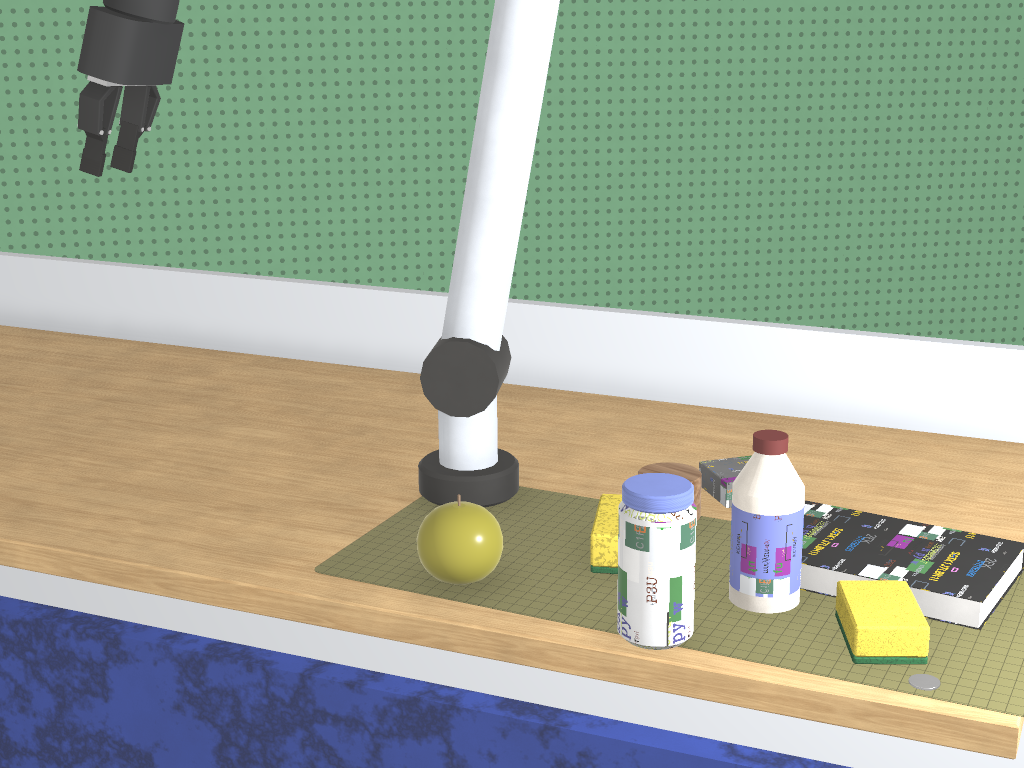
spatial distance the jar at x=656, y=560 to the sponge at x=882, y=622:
0.19m
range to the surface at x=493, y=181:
1.47m
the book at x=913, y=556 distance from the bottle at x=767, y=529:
0.16m
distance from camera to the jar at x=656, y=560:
1.22m
